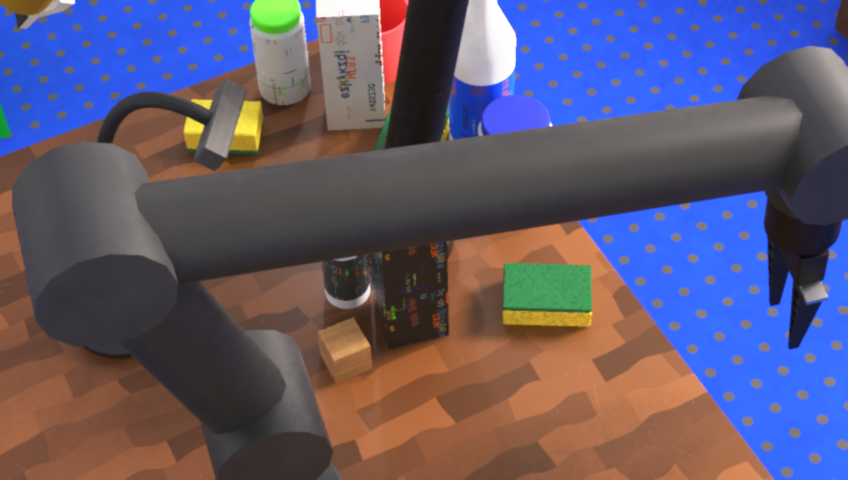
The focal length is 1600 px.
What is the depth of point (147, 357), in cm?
131.0
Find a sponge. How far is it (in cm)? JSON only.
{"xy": [547, 294], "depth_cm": 176.9}
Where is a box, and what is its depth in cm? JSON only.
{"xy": [351, 63], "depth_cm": 188.8}
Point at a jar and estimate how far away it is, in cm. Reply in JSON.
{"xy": [280, 50], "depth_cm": 192.4}
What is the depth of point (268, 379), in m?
1.417
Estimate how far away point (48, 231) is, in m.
1.192
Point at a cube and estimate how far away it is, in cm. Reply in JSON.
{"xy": [345, 350], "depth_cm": 171.5}
